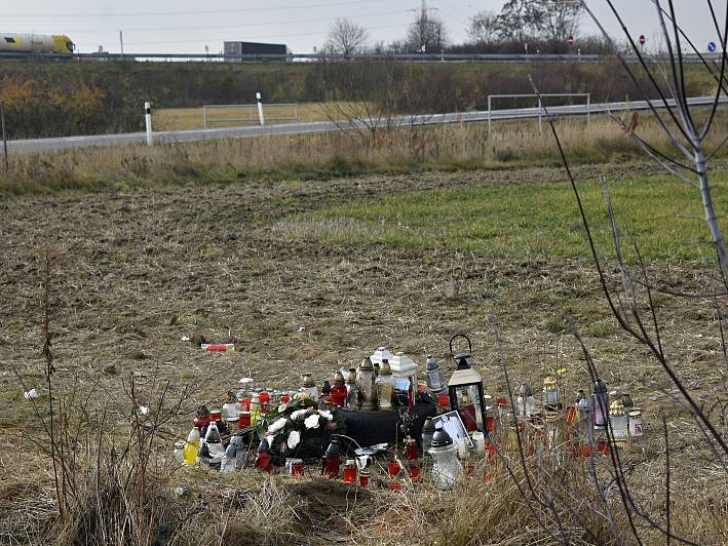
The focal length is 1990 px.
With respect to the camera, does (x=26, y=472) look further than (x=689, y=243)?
No

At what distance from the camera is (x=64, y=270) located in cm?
2087

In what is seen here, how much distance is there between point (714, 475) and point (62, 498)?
304 centimetres

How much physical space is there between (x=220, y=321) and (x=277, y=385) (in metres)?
3.60

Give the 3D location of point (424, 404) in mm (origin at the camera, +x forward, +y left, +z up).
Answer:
(10702, -326, -709)

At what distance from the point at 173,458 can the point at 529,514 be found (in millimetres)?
2350

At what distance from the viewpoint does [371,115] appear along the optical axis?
44875 millimetres

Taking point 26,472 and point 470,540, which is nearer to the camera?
point 470,540

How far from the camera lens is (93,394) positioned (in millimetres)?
12466

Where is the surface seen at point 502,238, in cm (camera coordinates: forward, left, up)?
(2267, -158, 39)

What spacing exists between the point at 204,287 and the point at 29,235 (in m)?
6.68

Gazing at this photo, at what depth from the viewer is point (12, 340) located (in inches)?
620

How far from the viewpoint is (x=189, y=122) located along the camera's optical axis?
6833 centimetres

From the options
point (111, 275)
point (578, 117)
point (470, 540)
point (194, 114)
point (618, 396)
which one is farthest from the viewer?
point (194, 114)

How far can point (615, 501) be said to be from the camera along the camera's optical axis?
7107 mm

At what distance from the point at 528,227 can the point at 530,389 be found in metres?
14.5

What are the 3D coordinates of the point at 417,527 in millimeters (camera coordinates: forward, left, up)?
(6933, -186, -885)

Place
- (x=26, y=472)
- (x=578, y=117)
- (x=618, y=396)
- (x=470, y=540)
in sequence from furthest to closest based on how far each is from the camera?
(x=578, y=117) > (x=618, y=396) > (x=26, y=472) > (x=470, y=540)

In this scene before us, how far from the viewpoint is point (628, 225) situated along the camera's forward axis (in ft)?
76.5

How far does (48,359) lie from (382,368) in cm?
362

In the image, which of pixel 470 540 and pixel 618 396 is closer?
pixel 470 540

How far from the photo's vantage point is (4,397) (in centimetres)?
1259

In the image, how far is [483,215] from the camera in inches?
1052
